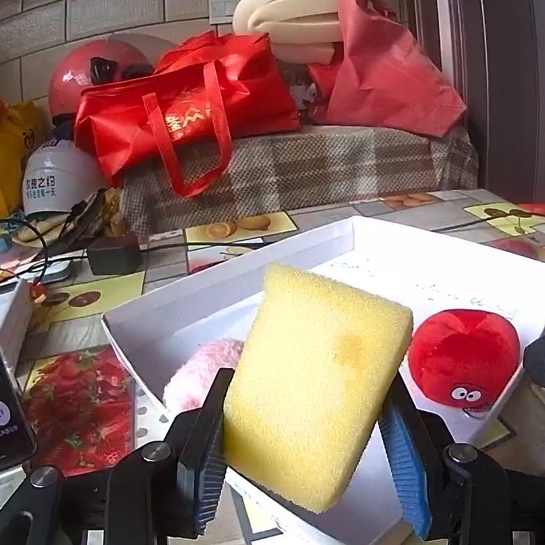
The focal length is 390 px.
Which of the pink plush toy at 187,388 or the yellow sponge at 323,349 could be slid left, as the camera sees it, without getting any closer to the other?
Answer:
The pink plush toy
If a radar at the camera scanned the scene, which of the yellow sponge at 323,349 or the pink plush toy at 187,388 would give the longer echo delay?
Answer:
The pink plush toy
After turning the image 90 degrees counterclockwise, is the pink plush toy at 187,388 below or above the yellow sponge at 323,349?
Answer:
Below
